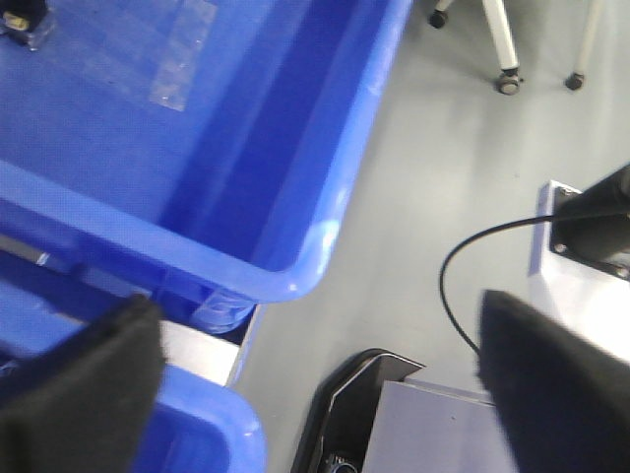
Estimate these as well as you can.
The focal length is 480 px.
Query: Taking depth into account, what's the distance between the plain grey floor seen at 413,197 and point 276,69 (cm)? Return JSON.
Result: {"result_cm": 89.7}
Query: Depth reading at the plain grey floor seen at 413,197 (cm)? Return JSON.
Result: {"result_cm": 131.6}
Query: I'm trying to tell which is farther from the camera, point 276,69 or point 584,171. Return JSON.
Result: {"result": "point 584,171"}
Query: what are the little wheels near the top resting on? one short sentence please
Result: the little wheels are on the grey floor.
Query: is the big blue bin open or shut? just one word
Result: open
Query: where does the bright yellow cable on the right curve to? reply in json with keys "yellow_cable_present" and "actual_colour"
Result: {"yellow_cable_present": false, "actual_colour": "black"}
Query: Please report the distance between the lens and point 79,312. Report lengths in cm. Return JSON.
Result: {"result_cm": 32.1}
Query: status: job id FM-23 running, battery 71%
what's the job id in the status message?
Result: it's FM-23
